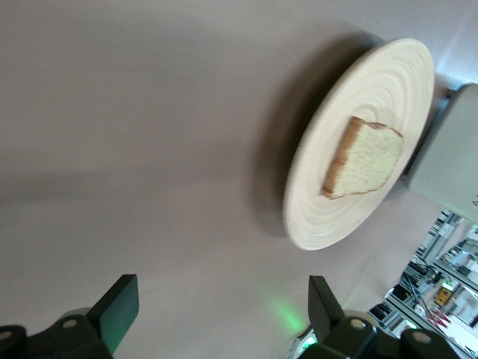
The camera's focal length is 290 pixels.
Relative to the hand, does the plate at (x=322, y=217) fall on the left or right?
right
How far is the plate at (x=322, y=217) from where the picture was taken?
around 40.6 centimeters
